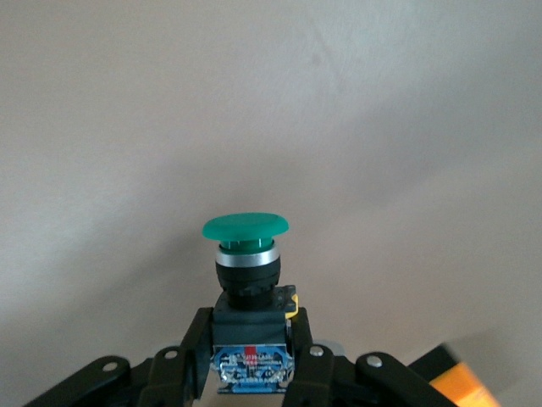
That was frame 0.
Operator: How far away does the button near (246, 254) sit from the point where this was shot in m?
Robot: 0.133 m
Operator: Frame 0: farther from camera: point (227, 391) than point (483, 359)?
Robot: no
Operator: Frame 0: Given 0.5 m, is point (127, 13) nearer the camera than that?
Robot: yes
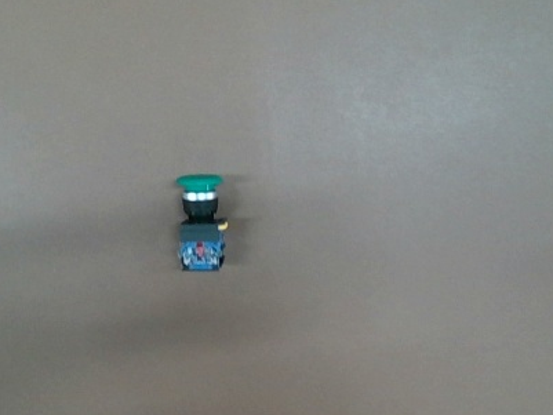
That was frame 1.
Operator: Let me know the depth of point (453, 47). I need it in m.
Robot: 0.438 m
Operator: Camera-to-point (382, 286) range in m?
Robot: 0.459 m
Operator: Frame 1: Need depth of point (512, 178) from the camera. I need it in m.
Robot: 0.446 m
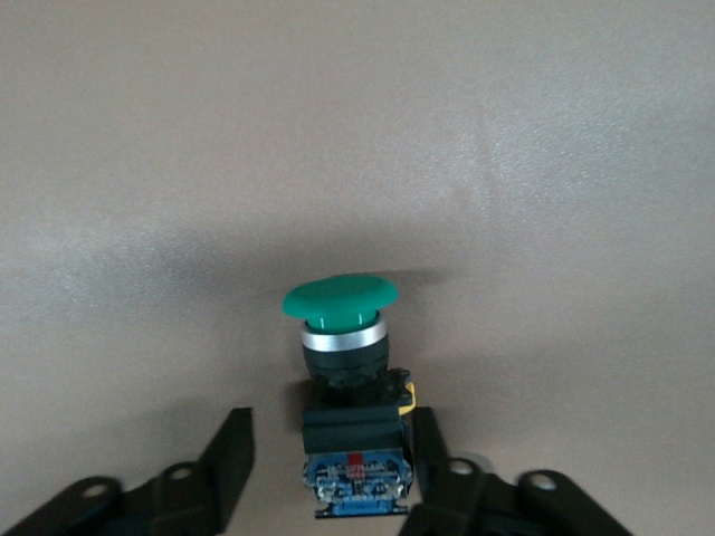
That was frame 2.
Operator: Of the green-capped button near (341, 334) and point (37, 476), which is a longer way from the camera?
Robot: point (37, 476)
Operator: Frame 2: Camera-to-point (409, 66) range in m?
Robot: 0.150 m
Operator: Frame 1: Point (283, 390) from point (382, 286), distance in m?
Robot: 0.130 m
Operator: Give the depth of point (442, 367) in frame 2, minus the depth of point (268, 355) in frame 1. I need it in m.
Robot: -0.306 m
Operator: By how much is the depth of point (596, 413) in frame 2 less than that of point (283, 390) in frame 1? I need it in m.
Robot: 0.311 m
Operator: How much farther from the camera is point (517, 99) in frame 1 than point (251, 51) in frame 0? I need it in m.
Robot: 0.165 m
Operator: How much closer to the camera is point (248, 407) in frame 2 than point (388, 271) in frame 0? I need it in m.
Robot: 0.165 m
